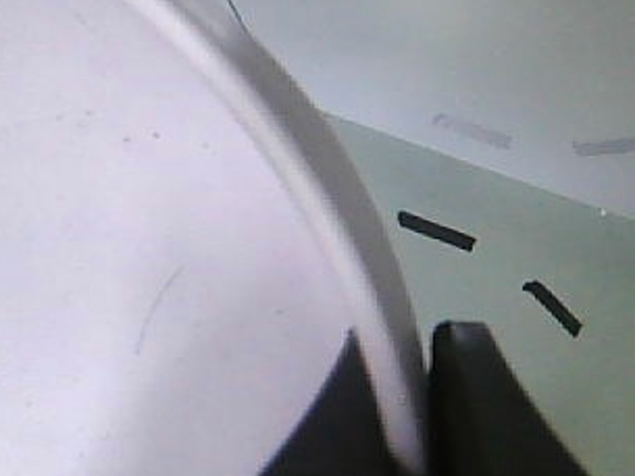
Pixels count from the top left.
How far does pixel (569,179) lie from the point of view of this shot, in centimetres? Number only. 103.9
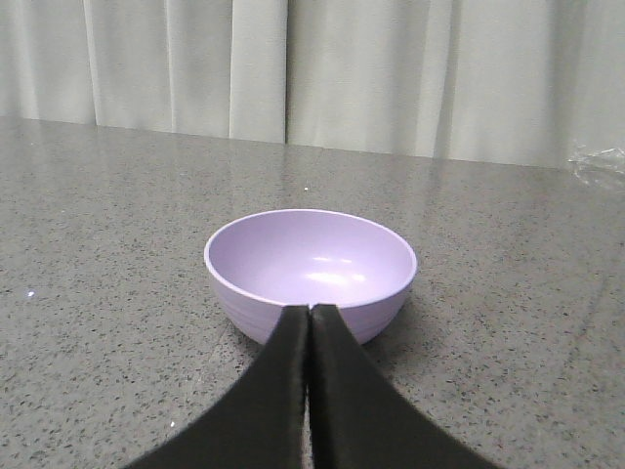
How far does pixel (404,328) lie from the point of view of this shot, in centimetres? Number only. 33.3
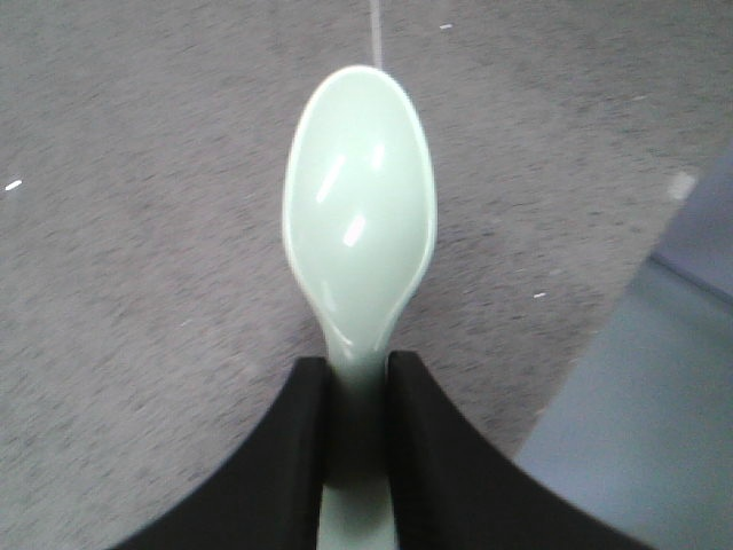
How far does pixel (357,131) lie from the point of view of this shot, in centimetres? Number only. 11.6
